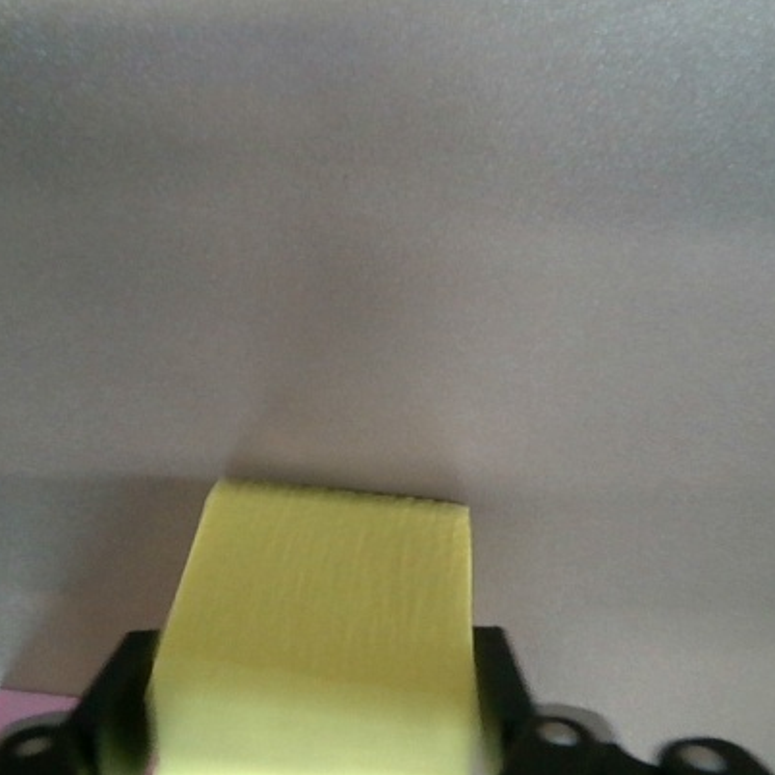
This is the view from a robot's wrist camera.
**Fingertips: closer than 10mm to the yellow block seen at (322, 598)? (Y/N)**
N.

